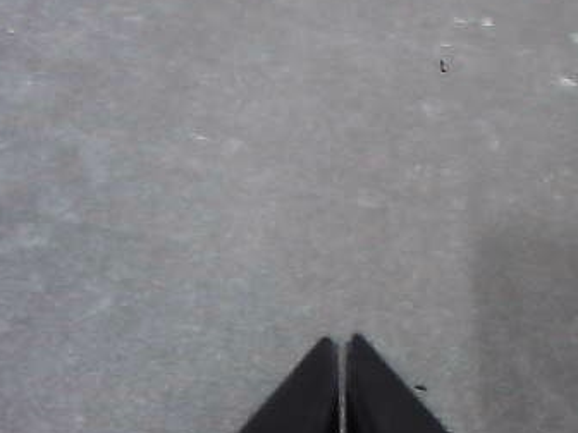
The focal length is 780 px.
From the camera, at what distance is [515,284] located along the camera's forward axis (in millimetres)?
324

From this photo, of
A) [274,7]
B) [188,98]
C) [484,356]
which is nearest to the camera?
[484,356]

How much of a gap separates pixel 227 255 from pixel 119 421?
0.085 metres

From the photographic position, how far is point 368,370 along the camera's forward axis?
0.116 meters

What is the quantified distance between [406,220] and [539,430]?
4.46 inches

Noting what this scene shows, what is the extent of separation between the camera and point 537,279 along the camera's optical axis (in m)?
0.328

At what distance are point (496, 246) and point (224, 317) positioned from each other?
0.127m

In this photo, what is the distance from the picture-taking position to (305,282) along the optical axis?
31.2cm

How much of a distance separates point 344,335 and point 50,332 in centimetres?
10.3

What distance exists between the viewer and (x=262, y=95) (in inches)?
16.58

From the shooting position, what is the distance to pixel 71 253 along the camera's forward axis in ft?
1.022

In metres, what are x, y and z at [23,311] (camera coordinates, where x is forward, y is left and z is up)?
(0.287, 0.093, -0.033)

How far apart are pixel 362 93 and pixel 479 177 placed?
91 millimetres

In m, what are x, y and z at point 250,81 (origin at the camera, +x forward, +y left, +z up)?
(0.432, 0.021, 0.075)

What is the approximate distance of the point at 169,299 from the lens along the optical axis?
29.7cm

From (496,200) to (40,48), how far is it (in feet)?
0.842

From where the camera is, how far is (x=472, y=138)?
1.348 feet

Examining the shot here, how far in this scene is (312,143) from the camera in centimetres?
39.0

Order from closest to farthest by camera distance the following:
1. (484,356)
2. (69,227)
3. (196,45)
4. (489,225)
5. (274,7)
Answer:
(484,356)
(69,227)
(489,225)
(196,45)
(274,7)

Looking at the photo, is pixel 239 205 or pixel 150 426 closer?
pixel 150 426

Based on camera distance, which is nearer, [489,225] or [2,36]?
[489,225]

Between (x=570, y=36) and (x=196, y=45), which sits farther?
(x=570, y=36)

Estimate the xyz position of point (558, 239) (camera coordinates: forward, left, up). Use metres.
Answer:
(0.350, -0.123, -0.011)
